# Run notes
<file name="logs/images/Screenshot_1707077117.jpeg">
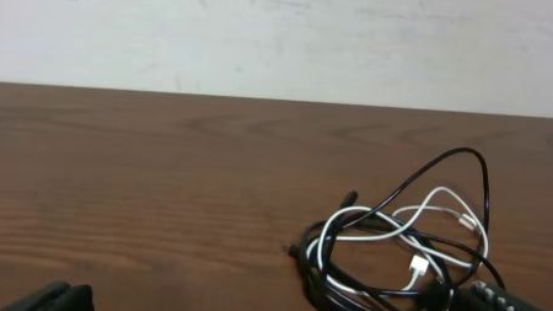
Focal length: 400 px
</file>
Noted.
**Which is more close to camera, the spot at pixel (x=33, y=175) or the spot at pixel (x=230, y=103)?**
The spot at pixel (x=33, y=175)

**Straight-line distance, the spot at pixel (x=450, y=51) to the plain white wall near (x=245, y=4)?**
307 millimeters

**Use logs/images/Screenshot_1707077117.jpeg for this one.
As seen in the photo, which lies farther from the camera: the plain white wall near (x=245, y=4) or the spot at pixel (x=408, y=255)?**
The plain white wall near (x=245, y=4)

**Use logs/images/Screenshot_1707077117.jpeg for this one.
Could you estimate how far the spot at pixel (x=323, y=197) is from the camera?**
411 millimeters

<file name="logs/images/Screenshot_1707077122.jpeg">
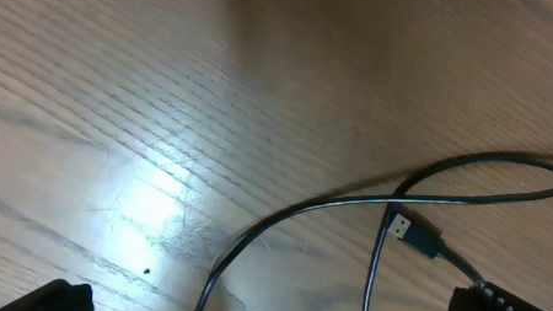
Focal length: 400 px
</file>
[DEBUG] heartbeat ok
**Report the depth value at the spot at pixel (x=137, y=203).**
238 millimeters

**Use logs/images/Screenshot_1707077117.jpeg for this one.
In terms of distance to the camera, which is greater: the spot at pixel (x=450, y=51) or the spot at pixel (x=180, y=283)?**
The spot at pixel (x=450, y=51)

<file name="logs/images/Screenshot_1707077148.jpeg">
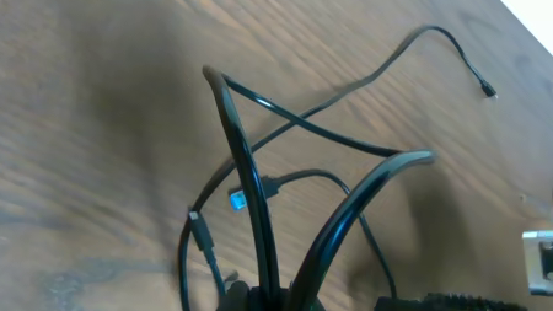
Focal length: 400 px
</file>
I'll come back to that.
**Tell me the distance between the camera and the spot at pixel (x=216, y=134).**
298 millimeters

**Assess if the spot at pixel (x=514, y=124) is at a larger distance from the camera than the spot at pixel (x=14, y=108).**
Yes

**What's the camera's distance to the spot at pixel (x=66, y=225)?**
230 millimeters

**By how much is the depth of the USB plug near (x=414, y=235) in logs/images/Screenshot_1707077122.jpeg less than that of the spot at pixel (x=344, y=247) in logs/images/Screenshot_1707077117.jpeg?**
104 millimeters

